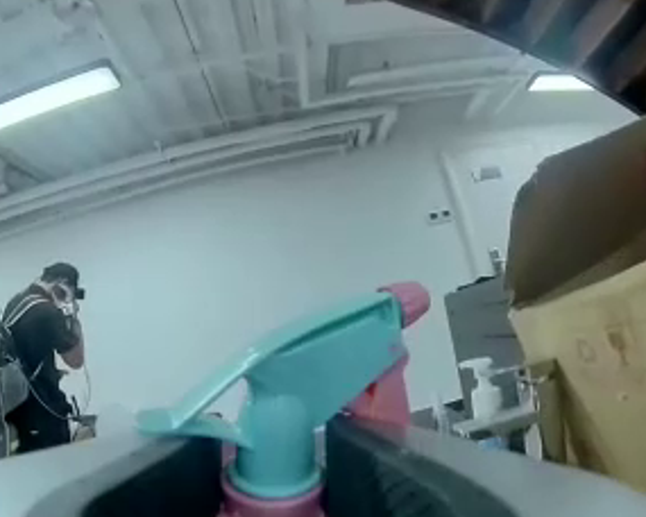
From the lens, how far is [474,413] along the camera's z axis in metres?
0.52

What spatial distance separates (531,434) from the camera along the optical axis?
40.9 cm

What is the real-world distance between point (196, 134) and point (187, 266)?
1080mm

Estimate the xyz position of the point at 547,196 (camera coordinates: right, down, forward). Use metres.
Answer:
(0.298, -0.080, 0.418)

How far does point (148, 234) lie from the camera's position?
8.145 feet

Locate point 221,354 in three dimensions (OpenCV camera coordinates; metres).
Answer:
(-0.727, 0.706, 2.359)

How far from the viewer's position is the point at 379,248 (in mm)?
2583

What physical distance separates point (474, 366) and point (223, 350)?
2.13m

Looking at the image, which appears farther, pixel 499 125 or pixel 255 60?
pixel 499 125

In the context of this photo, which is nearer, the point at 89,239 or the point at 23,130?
the point at 23,130

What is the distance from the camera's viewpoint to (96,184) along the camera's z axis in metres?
2.24

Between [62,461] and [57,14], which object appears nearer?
[62,461]

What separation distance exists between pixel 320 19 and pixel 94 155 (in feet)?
6.84

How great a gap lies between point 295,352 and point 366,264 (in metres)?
2.48

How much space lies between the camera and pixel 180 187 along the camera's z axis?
8.433 feet

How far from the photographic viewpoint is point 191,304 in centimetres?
240.9

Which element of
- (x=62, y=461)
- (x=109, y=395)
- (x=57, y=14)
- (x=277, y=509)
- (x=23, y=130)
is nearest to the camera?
(x=62, y=461)

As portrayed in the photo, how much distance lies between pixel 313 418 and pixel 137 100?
2566 millimetres

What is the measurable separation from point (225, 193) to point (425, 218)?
157.4 centimetres

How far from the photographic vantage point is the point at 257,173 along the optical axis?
2.63 m

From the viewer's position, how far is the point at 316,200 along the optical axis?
2624 millimetres

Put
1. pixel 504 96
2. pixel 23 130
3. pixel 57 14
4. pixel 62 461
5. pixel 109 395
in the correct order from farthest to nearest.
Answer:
pixel 504 96 > pixel 109 395 > pixel 23 130 > pixel 57 14 > pixel 62 461

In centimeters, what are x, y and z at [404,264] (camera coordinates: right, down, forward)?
(61.3, 4.3, 257.1)
